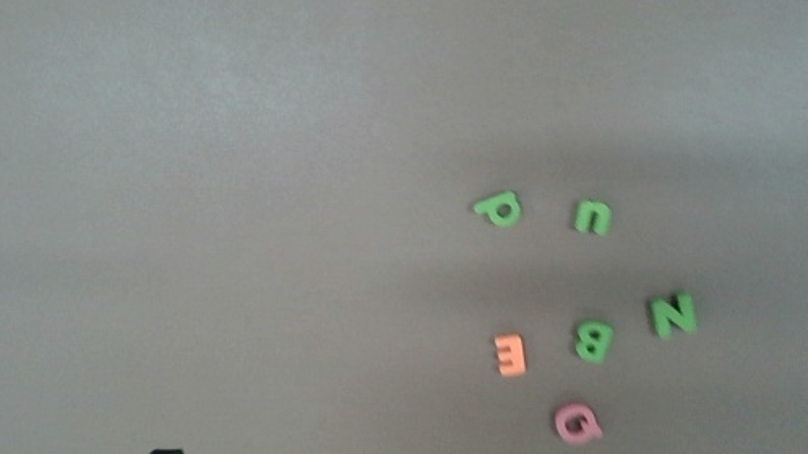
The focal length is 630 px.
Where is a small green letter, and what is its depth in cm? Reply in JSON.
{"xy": [674, 310], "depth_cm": 49.3}
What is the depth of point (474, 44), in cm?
46.3
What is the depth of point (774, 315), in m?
0.50
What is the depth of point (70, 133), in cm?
48.2
